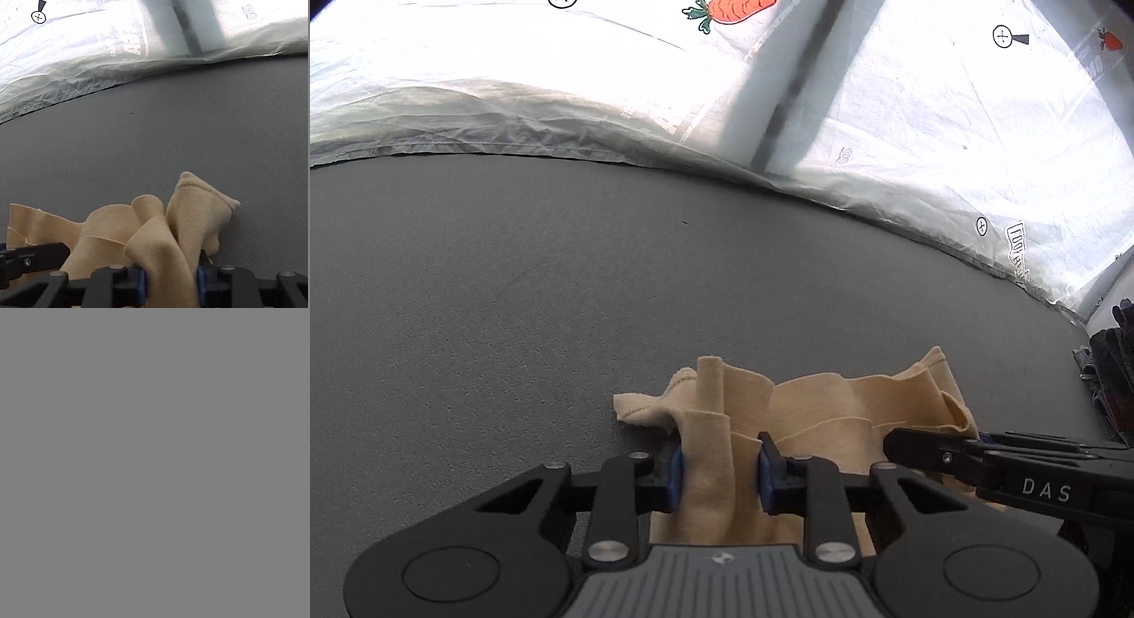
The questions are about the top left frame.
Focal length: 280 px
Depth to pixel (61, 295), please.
Around 3.0 inches.

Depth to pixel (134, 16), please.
Around 13.6 inches.

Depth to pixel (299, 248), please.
Around 5.8 inches.

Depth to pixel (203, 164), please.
Around 9.1 inches.

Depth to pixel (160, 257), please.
Around 4.1 inches.

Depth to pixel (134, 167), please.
Around 10.4 inches.

